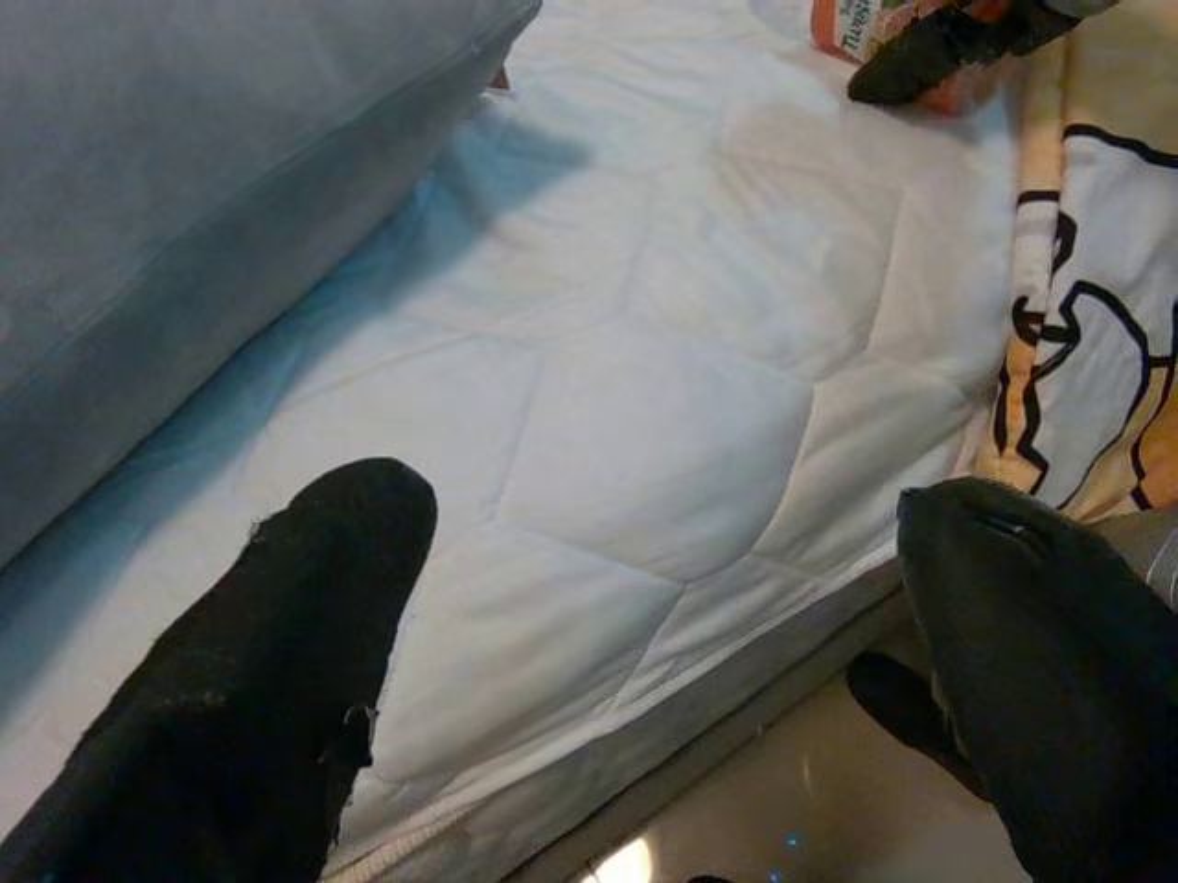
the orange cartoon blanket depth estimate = 37 centimeters
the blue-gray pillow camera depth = 25 centimeters
